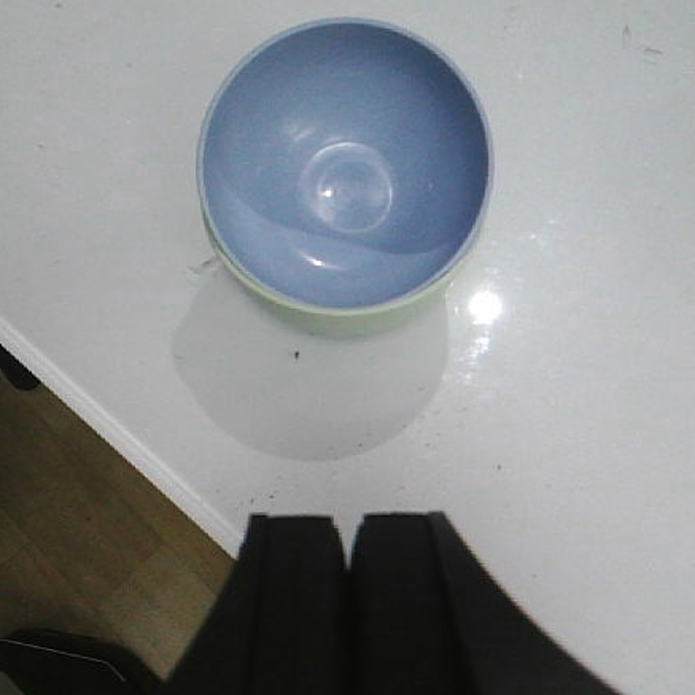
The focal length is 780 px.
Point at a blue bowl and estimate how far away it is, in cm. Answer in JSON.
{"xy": [344, 153], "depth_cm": 40.7}
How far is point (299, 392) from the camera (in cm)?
38.4
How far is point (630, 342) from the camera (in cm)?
39.3
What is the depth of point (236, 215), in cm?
37.4
